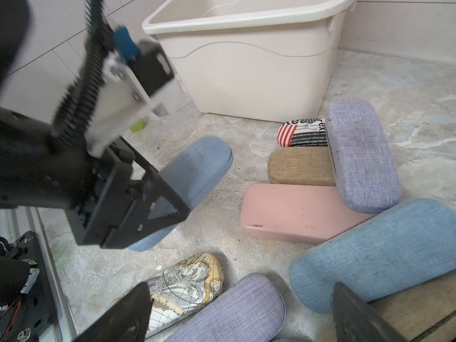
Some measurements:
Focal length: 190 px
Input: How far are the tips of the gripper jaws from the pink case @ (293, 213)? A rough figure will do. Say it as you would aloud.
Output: Seventeen centimetres
